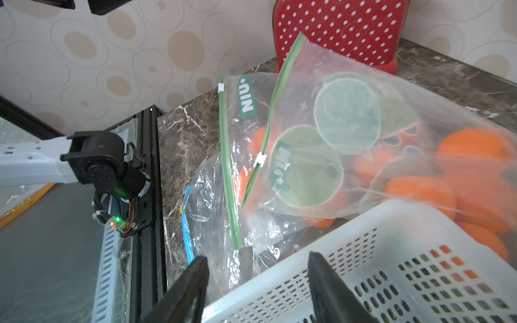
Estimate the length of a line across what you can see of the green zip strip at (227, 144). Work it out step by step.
Actual size ≈ 25.5 cm
Opposite edges: (220, 77), (238, 249)
Size in pixels = √((238 − 220)² + (249 − 77)²) = 173 px
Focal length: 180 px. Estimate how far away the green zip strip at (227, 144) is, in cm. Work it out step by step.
Depth = focal length × actual size ÷ size in pixels = 180 × 25.5 ÷ 173 = 26.5 cm
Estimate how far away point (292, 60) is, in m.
0.26
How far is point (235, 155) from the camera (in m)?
0.26
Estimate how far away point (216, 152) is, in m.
0.43
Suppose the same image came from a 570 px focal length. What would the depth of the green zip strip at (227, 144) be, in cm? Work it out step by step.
Depth = focal length × actual size ÷ size in pixels = 570 × 25.5 ÷ 173 = 84.0 cm
